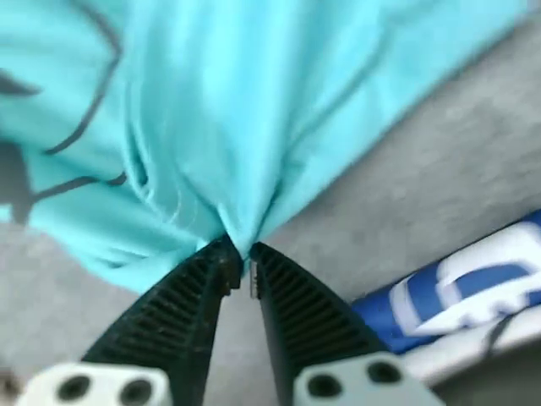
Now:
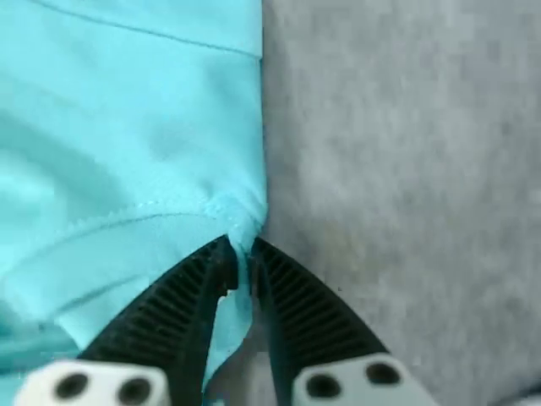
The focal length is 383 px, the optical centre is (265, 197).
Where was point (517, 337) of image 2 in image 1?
[488, 160]
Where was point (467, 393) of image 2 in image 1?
[437, 227]
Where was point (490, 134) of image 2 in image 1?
out of view
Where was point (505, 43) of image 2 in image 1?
out of view
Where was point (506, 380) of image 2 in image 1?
[478, 213]
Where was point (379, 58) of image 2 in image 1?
out of view
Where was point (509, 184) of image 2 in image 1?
out of view
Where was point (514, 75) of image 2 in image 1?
out of view
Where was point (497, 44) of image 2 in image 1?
out of view
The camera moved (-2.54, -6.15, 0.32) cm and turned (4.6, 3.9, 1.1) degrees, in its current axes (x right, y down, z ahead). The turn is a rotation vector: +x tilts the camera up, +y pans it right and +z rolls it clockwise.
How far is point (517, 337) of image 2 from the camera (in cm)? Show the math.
Same point in image 1: (488, 160)
Lens distortion: small
Corrected for the turn = (488, 160) rotated by (-4.6, -3.9, -1.1) degrees = (453, 188)
Shift in y = 188 - 337 = -149 px
Pixels from centre = 188 - 197 = -9 px
Depth = (focal length · move down - pixels from centre · move ahead) / shift = (383 · (-6.15) - (-9) · 0.32) / (-149) = (-2355.45 - (-2.88)) / (-149) = -2352.57 / (-149) = 15.8 cm
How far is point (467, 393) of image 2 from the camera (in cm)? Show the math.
Same point in image 1: (437, 227)
Lens distortion: small
Corrected for the turn = (437, 227) rotated by (-4.6, -3.9, -1.1) degrees = (409, 254)
Shift in y = 254 - 393 = -139 px
Pixels from centre = 254 - 197 = 57 px
Depth = (focal length · move down - pixels from centre · move ahead) / shift = (383 · (-6.15) - 57 · 0.32) / (-139) = (-2355.45 - 18.24) / (-139) = -2373.69 / (-139) = 17.1 cm
